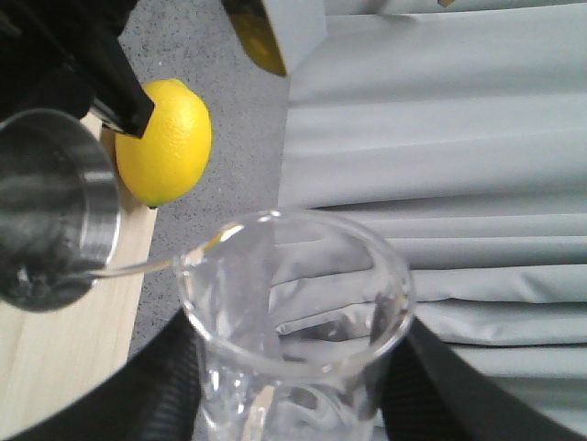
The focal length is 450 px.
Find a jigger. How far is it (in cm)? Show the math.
Position in the image: (51, 207)
Endpoints: (60, 111), (60, 308)
Apparent span = 308 − 111 = 197 px
Real span ≈ 4.9 cm
Distance = focal length × real span / apparent span = 450 × 4.9 / 197 = 11.2 cm
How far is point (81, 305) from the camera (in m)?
0.285
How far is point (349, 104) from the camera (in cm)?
77.2
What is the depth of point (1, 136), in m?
0.104
